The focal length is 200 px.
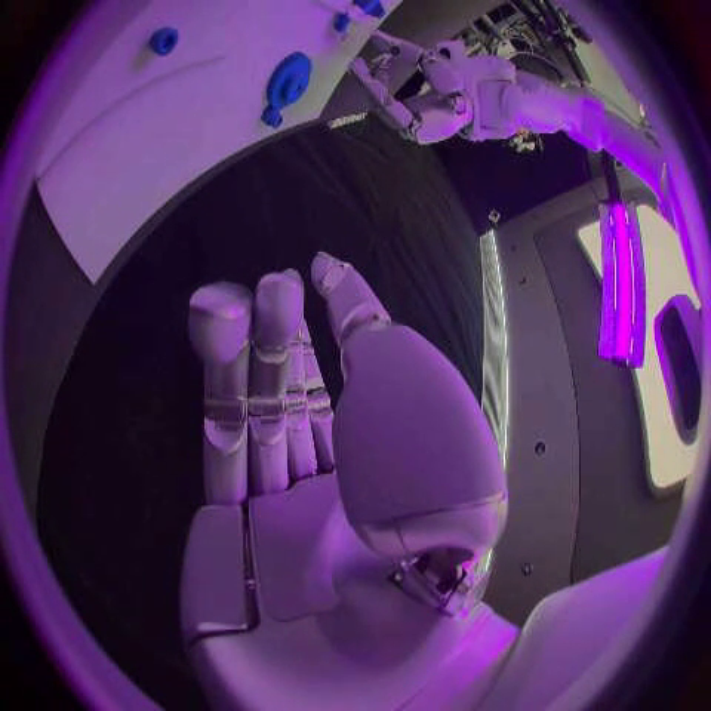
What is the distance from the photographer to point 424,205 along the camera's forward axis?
4.330ft

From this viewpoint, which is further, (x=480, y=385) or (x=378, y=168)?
(x=480, y=385)

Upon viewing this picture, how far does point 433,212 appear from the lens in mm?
1385

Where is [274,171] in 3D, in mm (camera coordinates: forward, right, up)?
(668, -312, 614)

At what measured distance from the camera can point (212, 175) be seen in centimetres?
15.7

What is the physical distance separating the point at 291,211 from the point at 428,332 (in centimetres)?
87.2

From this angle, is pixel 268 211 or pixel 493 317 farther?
pixel 493 317

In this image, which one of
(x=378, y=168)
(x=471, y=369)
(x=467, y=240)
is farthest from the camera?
(x=467, y=240)

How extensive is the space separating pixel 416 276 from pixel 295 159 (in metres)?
0.819

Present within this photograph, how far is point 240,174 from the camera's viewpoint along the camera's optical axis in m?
0.586

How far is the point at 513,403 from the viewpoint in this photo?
1238mm

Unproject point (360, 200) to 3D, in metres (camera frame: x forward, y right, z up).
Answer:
(0.923, 0.057, 0.640)

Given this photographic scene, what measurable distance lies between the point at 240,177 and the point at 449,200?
6.392ft

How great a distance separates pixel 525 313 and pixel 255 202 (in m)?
2.068

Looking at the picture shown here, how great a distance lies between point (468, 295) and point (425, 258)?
0.650m

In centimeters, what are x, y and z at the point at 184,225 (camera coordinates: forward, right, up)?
(45.0, -51.7, 32.4)

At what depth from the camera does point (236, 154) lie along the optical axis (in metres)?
0.167

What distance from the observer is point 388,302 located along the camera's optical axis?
92.9 cm

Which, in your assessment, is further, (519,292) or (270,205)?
(519,292)

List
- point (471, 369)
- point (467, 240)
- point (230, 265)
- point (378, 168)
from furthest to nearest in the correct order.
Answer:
1. point (467, 240)
2. point (471, 369)
3. point (378, 168)
4. point (230, 265)

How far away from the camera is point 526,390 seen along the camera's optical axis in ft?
3.885

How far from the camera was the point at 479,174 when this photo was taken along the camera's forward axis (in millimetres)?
1730

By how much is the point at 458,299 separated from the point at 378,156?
1.024m
